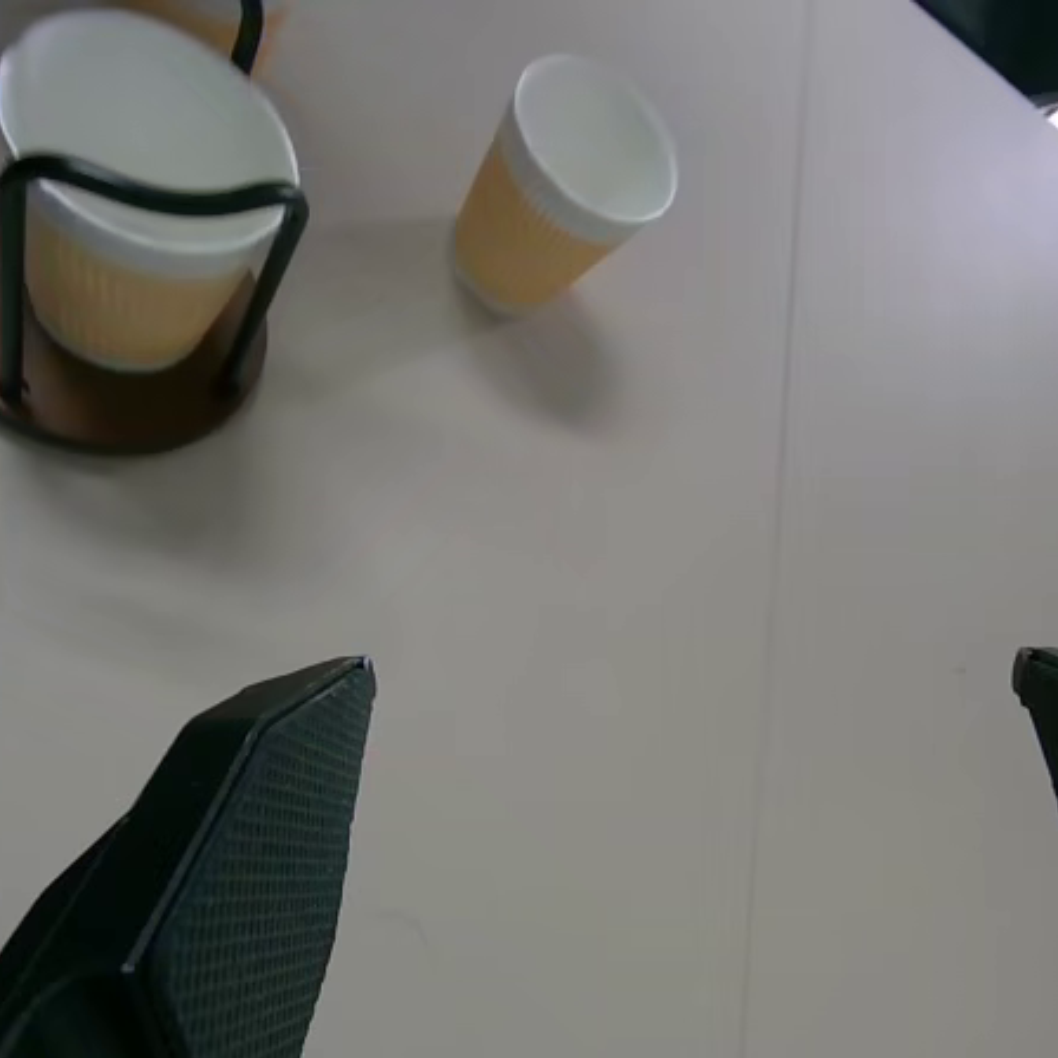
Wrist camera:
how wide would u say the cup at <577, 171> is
The cup at <577, 171> measures 6.4 centimeters across.
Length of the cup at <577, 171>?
From one end to the other, the cup at <577, 171> is roughly 10.2 centimeters.
